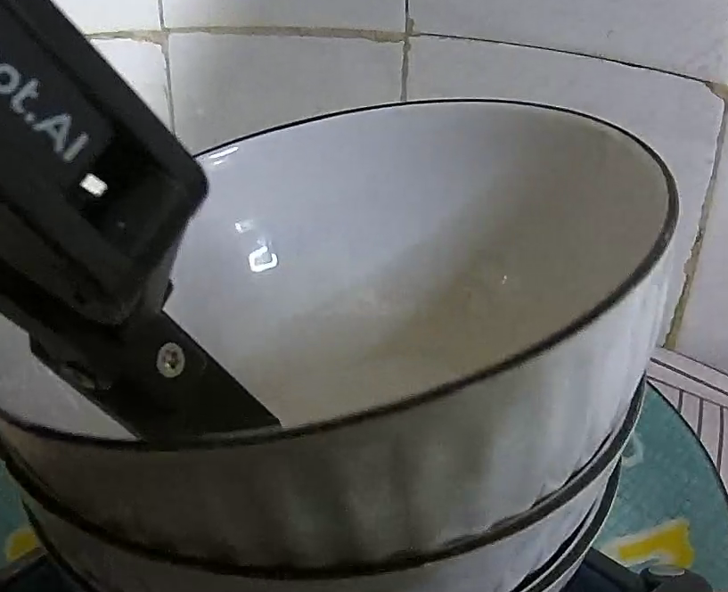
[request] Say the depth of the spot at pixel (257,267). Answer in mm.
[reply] I'd say 163 mm.
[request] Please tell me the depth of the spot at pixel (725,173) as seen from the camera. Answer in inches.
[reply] Somewhere near 10.4 in.
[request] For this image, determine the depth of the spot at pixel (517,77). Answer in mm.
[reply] About 292 mm from the camera.
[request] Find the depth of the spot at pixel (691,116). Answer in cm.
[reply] The depth is 26.1 cm.
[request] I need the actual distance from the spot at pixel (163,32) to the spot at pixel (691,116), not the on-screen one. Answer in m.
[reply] Roughly 0.293 m in a straight line.
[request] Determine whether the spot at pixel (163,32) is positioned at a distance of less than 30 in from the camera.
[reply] Yes
